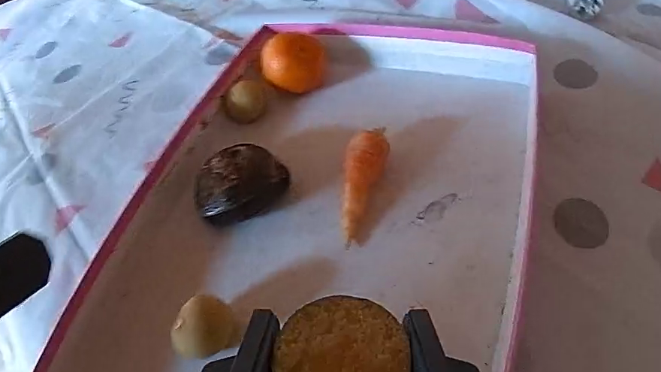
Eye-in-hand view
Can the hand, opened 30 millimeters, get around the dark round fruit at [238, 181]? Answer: no
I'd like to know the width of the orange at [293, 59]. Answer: ~40 millimeters
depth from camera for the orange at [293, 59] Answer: ~270 millimeters
